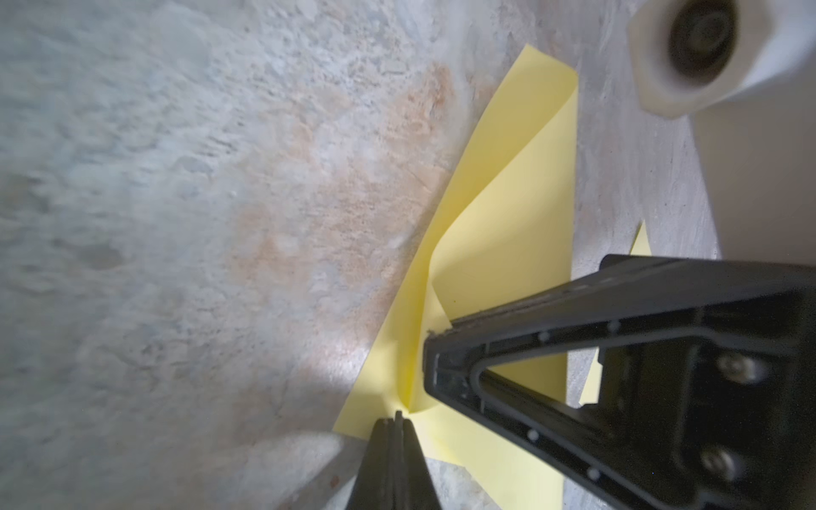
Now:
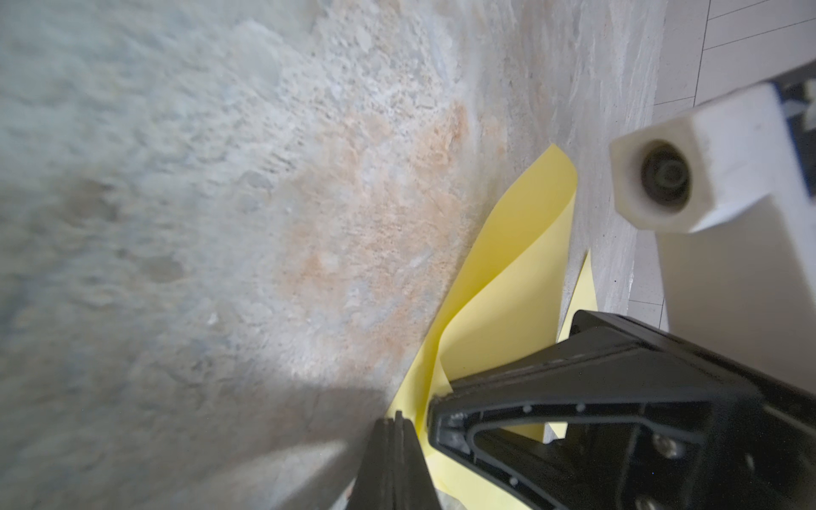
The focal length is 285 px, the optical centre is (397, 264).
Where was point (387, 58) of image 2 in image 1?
[339, 24]
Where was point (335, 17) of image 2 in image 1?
out of view
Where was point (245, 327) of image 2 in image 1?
[196, 312]
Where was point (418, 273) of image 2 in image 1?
[400, 254]
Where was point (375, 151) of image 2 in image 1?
[333, 126]
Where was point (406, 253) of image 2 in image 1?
[382, 233]
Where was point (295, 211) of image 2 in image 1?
[241, 193]
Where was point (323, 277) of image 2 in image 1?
[281, 261]
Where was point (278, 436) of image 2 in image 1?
[242, 421]
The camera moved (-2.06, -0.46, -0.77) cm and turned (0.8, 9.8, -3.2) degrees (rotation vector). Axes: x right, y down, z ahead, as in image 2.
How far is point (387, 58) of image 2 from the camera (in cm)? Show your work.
Same point in image 1: (339, 24)
Lens distortion: small, but non-square pixels can throw off triangulation
Depth ≈ 7.6 cm
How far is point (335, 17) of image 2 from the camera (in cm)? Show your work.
Same point in image 1: out of view, so can't triangulate
Depth ≈ 6.5 cm
